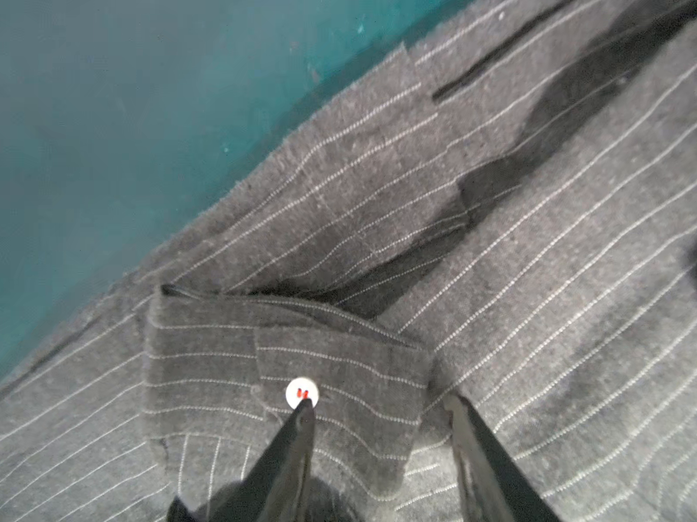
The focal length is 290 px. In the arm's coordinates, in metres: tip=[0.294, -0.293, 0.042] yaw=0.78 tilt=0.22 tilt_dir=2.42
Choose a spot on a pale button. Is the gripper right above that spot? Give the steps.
Pale button: at (301, 388)
Spot straight below the gripper: (380, 413)
Error right in the picture ≈ -0.029 m
Error up in the picture ≈ 0.001 m
Picture right, in the arm's axes = (cos(yaw), sin(yaw)) = (cos(0.78), sin(0.78)) = (0.711, 0.703)
Picture up, in the arm's axes = (-sin(yaw), cos(yaw)) = (-0.703, 0.711)
Move = error right × picture right + error up × picture up = -0.029 × (0.711, 0.703) + 0.001 × (-0.703, 0.711) = (-0.021, -0.020) m
Target = tip + move = (0.294, -0.293) + (-0.021, -0.020) = (0.273, -0.313) m
Distance to move = √((-0.021)² + (-0.020)²) = 0.029 m
Lined up (within 0.02 m)? 0.029 ≥ 0.02, so no
